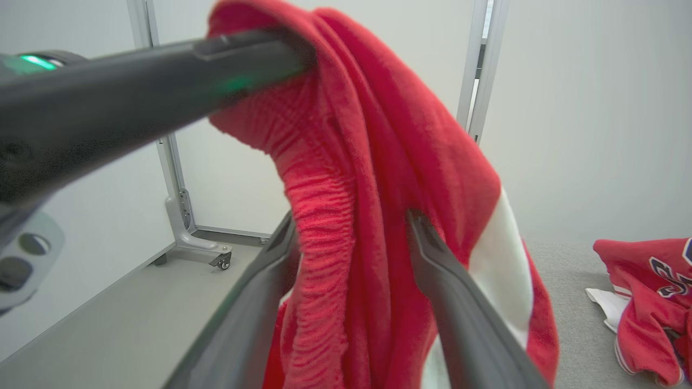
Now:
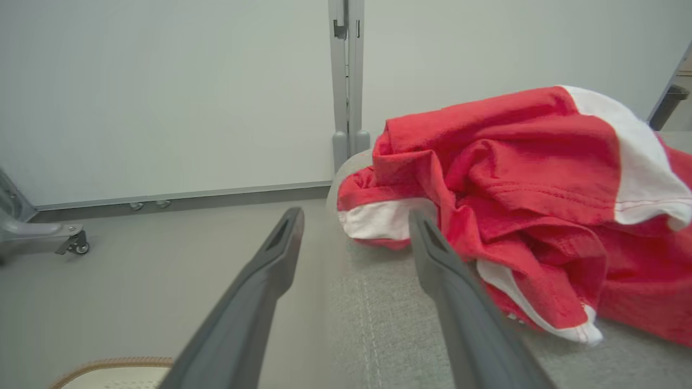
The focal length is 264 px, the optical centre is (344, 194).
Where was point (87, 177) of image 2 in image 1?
[243, 212]
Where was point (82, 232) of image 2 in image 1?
[230, 253]
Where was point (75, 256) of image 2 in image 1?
[218, 270]
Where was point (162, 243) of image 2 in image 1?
hidden
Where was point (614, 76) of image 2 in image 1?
out of view
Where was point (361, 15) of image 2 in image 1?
[480, 132]
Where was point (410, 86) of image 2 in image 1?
[513, 187]
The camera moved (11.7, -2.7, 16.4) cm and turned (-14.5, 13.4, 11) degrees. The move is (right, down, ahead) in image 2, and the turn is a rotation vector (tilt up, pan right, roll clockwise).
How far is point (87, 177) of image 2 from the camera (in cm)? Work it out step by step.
In image 1: (243, 212)
Lens distortion: too large to triangulate
Depth by eye ≈ 72.6 cm
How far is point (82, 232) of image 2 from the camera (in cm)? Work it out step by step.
In image 1: (230, 253)
Lens distortion: too large to triangulate
Depth by eye ≈ 68.8 cm
